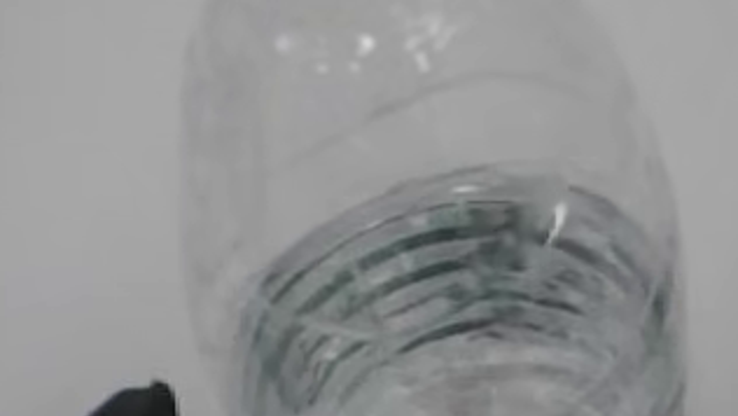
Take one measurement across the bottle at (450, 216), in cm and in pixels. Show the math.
Physical span ≈ 12.6 cm
Endpoints: (185, 242), (671, 196)
Span in the image = √((671 − 185)² + (242 − 196)²) = 488 px
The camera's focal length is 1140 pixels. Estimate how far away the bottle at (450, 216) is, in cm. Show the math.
Distance from the camera = focal length × physical span / span in the image = 1140 × 12.6 / 488 = 29.4 cm
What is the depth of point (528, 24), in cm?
34.5
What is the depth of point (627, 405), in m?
0.14
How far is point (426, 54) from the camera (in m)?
0.34
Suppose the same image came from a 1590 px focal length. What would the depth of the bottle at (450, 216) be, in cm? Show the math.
Distance from the camera = focal length × physical span / span in the image = 1590 × 12.6 / 488 = 41.1 cm
